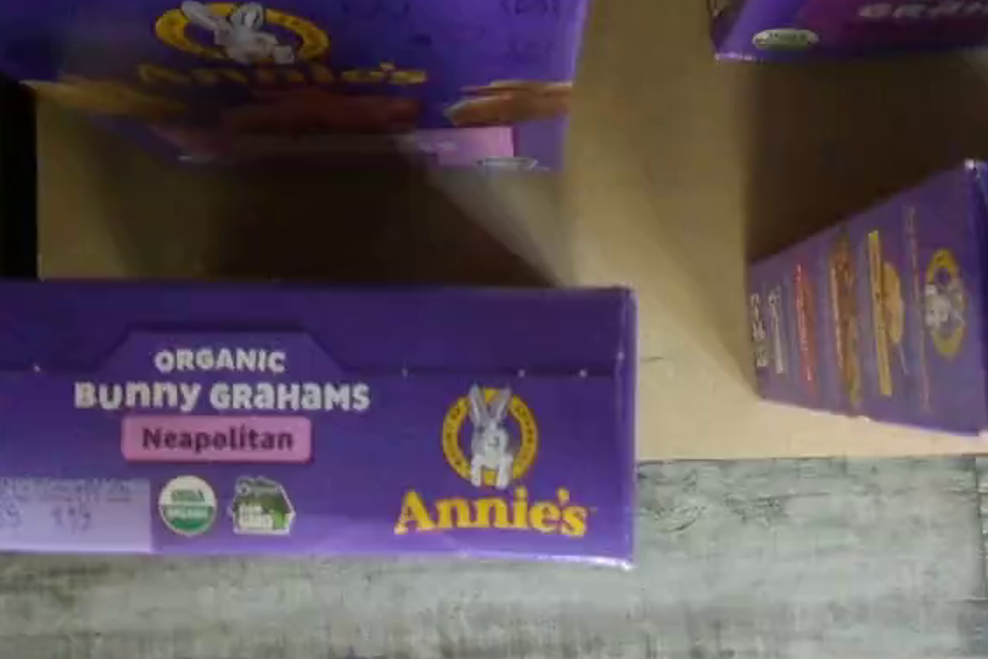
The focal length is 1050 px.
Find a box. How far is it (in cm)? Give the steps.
Position in the image: (207, 419)
Endpoints: (255, 554), (259, 288)
Apparent span = √((259 - 255)² + (554 - 288)²) = 266 px
Actual span ≈ 4.4 cm
Depth = focal length × actual span / apparent span = 1050 × 4.4 / 266 = 17.4 cm
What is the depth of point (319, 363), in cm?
17.4
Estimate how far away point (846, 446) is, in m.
0.365
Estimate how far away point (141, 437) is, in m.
0.175
